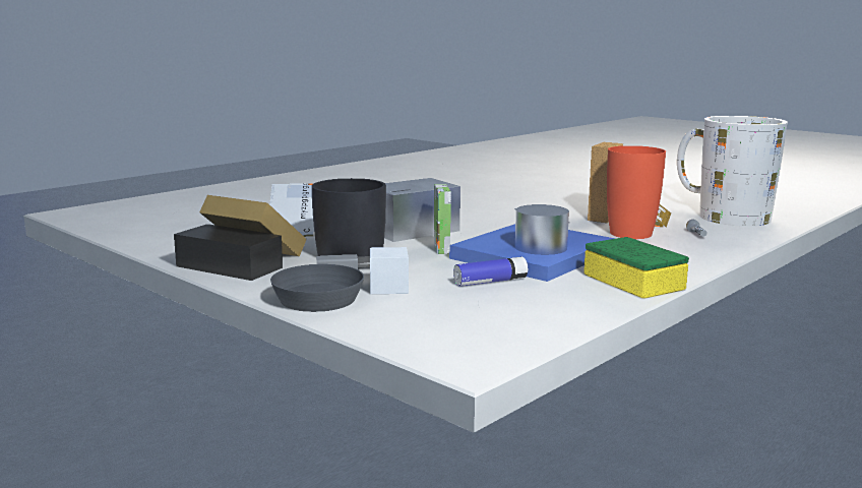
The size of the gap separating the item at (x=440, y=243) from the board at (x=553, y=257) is 11 mm.
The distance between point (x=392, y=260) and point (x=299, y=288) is 91 mm.
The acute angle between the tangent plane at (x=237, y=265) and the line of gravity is 0 deg.
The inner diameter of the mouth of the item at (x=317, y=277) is 81 mm.
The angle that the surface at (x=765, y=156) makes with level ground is 88 deg.
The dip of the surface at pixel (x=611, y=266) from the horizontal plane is 89 deg.
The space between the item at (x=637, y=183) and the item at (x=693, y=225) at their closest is 42 mm.
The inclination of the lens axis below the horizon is 15 deg.
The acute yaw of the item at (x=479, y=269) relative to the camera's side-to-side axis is 22 deg.
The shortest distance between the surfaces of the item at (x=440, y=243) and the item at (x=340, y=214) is 55 mm.
